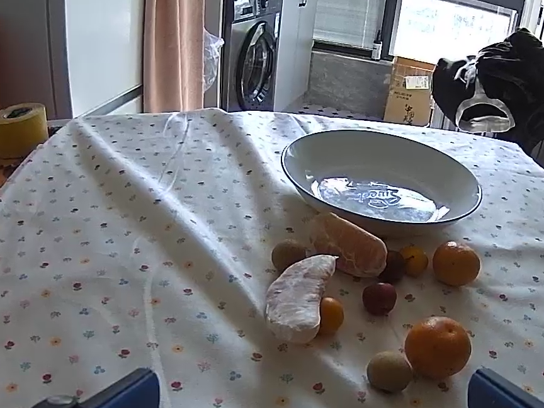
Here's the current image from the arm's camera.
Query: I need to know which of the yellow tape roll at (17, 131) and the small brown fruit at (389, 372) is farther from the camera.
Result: the yellow tape roll
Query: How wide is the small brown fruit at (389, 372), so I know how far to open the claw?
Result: 3.0 centimetres
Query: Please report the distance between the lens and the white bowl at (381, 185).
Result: 50.5 centimetres
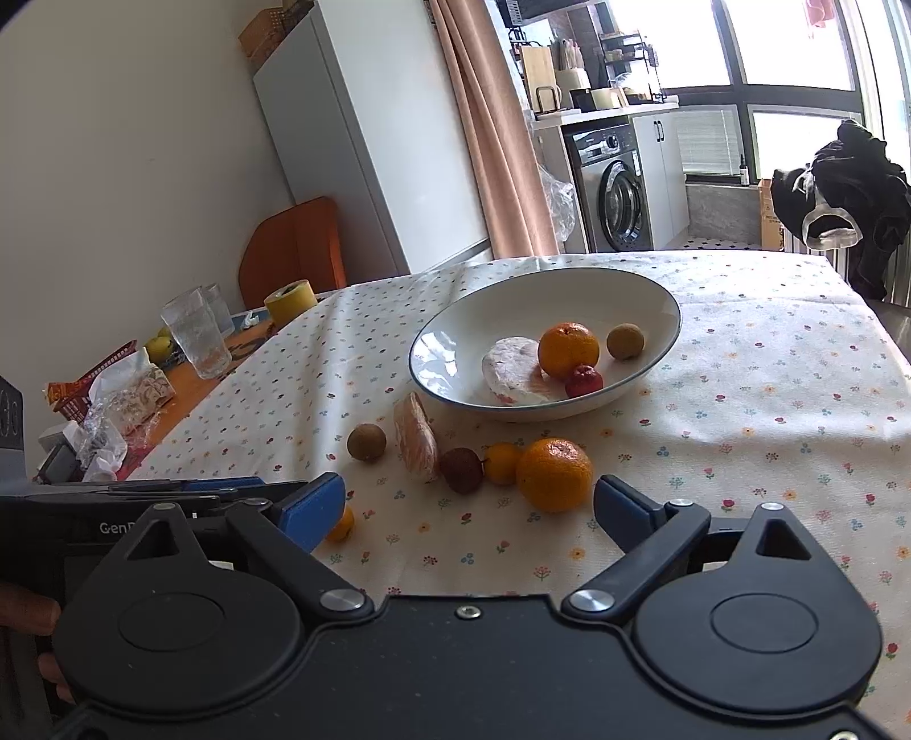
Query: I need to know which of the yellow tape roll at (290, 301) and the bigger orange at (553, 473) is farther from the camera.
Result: the yellow tape roll
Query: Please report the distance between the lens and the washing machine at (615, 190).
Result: 170.1 centimetres
